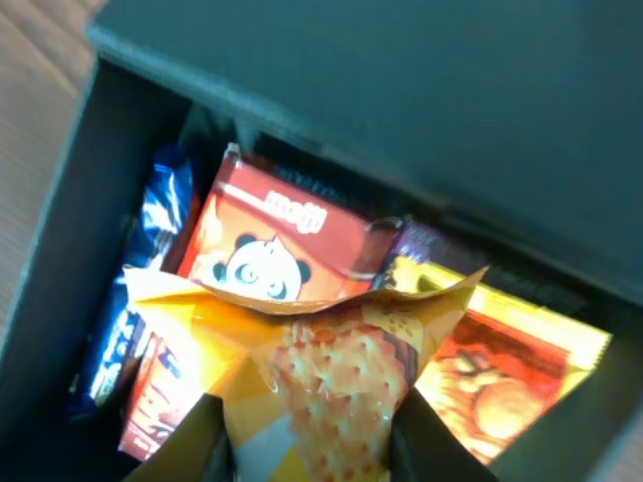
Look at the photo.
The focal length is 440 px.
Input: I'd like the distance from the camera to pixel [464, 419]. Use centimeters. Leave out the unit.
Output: 15.1
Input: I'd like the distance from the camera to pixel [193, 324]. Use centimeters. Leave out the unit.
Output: 7.3
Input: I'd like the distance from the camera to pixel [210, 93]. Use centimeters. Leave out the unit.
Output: 12.8
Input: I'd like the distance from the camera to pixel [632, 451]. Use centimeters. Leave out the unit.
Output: 21.0
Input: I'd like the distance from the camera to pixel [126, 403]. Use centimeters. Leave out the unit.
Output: 19.8
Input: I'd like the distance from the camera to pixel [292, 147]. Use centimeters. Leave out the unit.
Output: 18.3
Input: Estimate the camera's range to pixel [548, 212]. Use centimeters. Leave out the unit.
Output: 12.5
